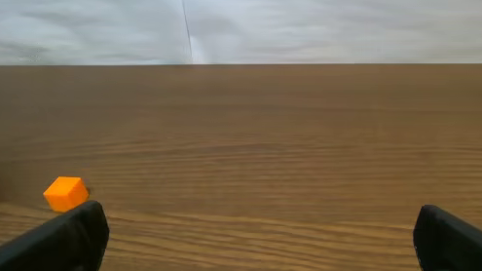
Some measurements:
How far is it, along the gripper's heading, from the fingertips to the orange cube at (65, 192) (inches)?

Around 7.0 in to go.

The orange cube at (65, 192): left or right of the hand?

Easy: left.

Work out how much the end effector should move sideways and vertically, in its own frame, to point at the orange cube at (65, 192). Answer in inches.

Move the gripper 8.0 in left and 5.6 in down.

